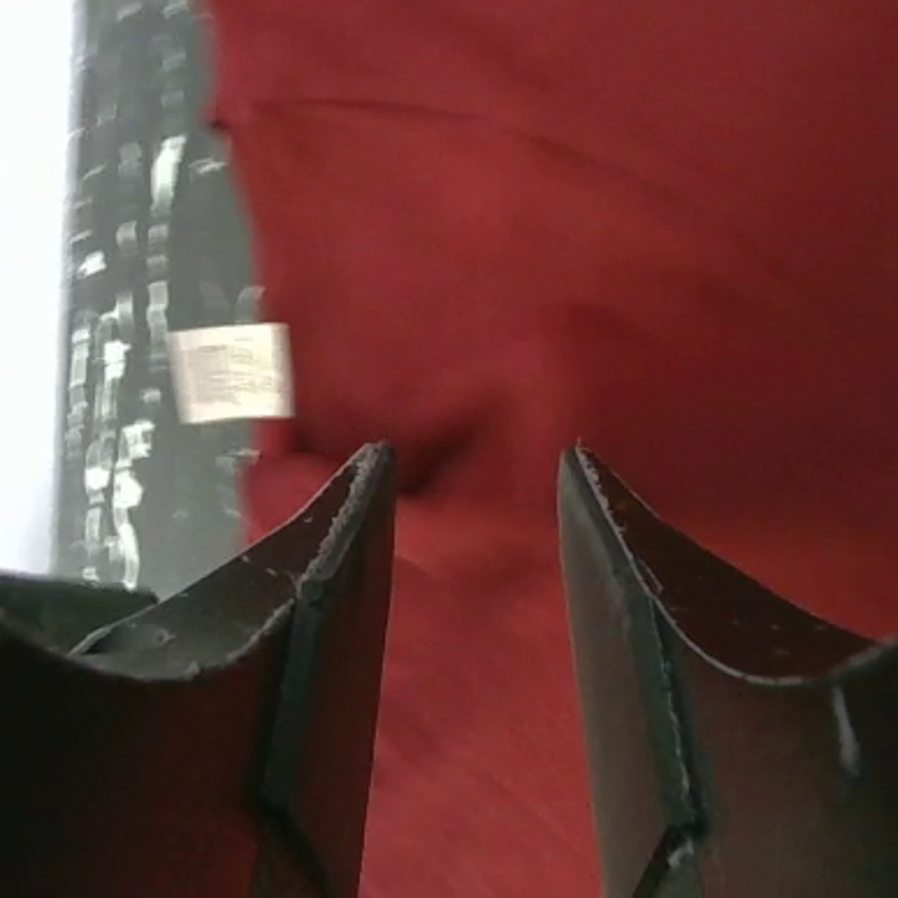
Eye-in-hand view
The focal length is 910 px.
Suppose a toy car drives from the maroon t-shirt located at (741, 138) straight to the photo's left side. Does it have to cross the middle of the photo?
yes
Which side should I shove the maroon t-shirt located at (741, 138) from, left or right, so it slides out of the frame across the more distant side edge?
right
